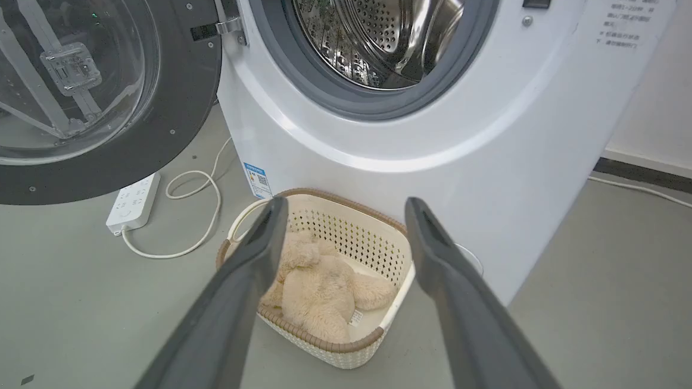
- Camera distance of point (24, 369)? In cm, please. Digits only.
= 49.5
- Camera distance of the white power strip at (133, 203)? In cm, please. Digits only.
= 78.6
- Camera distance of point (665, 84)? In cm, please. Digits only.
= 61.1
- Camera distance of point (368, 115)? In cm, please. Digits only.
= 43.4
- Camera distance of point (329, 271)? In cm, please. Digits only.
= 48.7
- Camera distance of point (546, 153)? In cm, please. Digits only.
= 31.4
